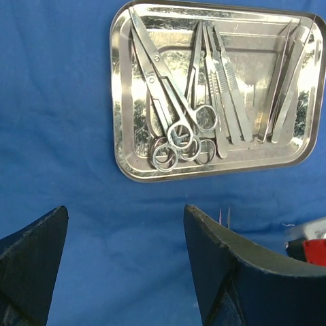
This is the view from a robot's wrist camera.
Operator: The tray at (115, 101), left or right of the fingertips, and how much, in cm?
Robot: Left by 1.4 centimeters
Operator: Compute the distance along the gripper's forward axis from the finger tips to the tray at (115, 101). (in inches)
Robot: Around 5.0 inches
